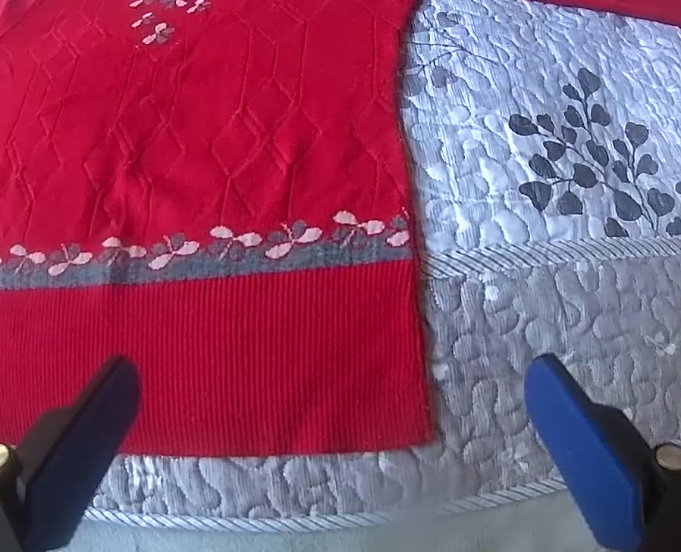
* **depth margin the grey-blue leaf-patterned quilt at [634, 266] over the surface at [116, 548]:** 59 millimetres
* **depth margin the red knitted sweater at [194, 129] over the surface at [58, 340]:** 66 millimetres
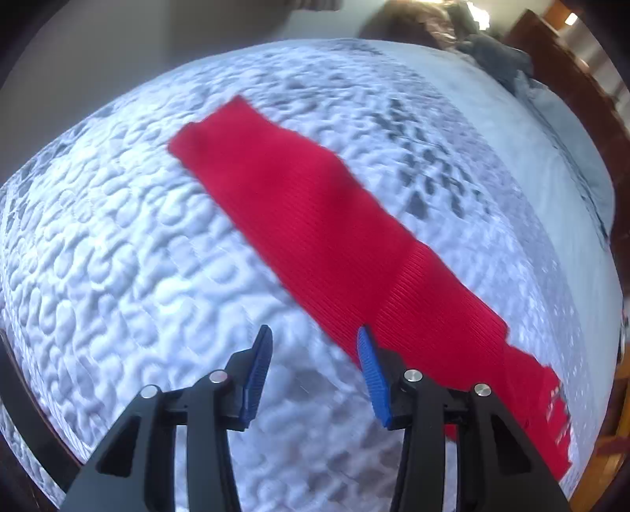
* **depth margin the surface at [519, 269] over the surface at [249, 345]:** 108 millimetres
